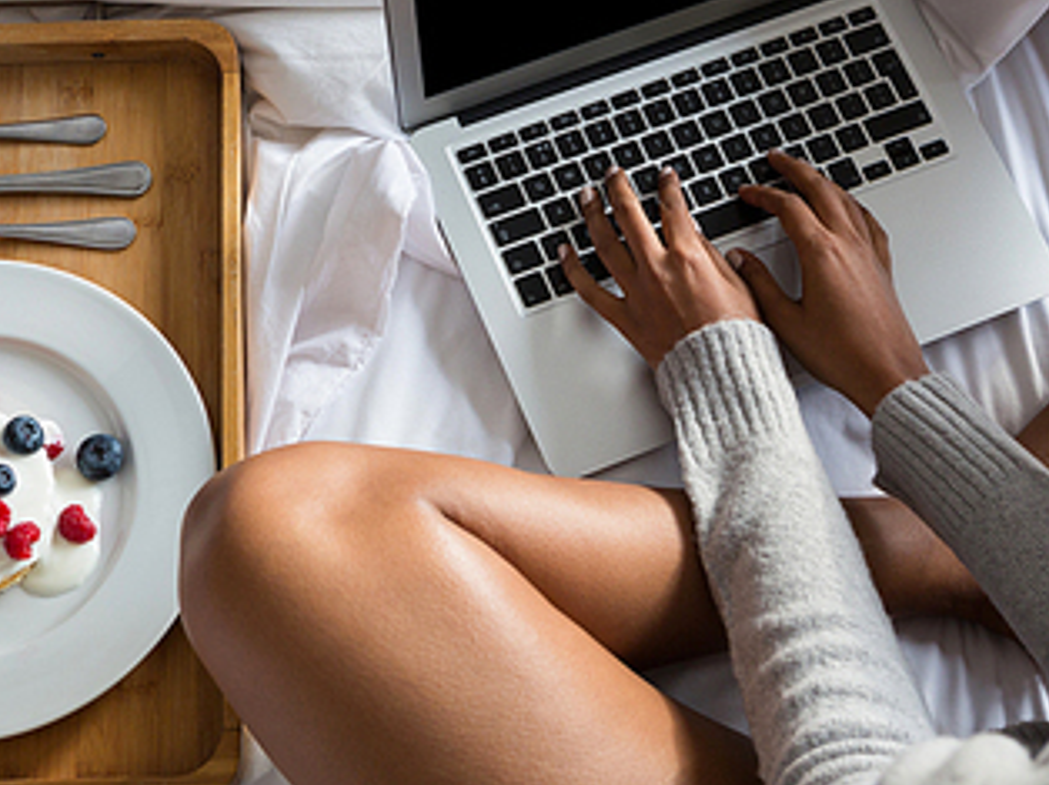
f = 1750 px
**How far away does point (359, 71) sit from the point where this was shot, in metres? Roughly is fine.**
That's 1.05 meters.

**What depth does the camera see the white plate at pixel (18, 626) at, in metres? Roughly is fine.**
About 0.94 meters from the camera.

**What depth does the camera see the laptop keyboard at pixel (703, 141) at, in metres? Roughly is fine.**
About 1.02 meters from the camera.

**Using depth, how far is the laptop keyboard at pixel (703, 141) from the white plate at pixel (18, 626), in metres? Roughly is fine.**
The distance is about 0.47 meters.

